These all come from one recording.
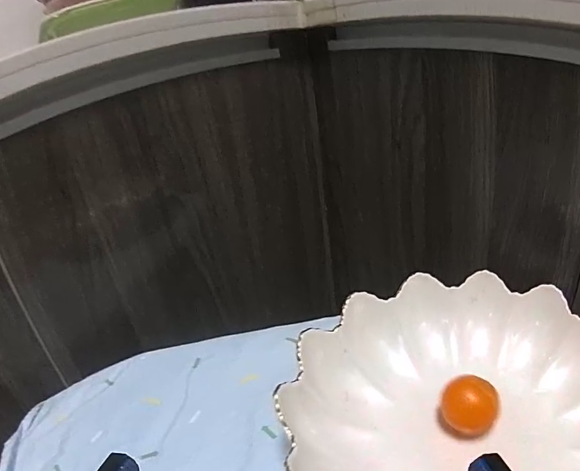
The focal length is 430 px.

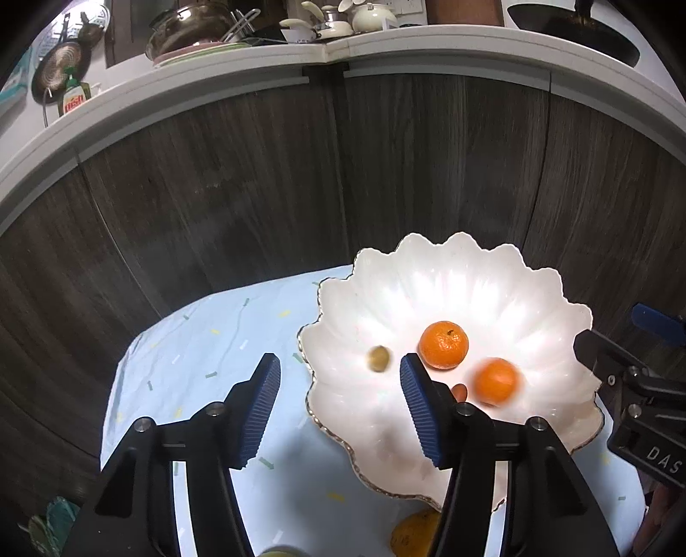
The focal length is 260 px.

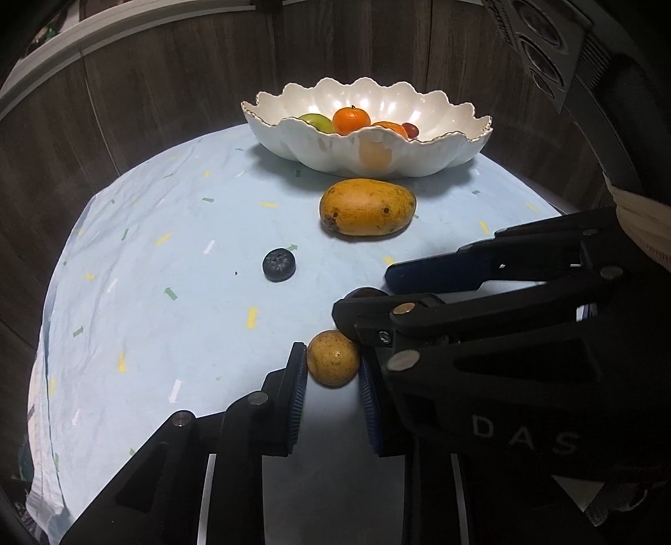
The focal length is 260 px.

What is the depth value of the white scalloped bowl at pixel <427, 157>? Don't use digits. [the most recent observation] seventeen centimetres
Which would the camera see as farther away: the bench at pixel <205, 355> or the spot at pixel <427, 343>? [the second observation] the bench at pixel <205, 355>
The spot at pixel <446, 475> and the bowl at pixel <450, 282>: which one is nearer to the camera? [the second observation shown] the spot at pixel <446, 475>
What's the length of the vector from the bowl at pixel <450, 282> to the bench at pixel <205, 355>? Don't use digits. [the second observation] thirty centimetres
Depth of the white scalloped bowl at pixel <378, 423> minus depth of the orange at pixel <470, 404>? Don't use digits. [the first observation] four centimetres
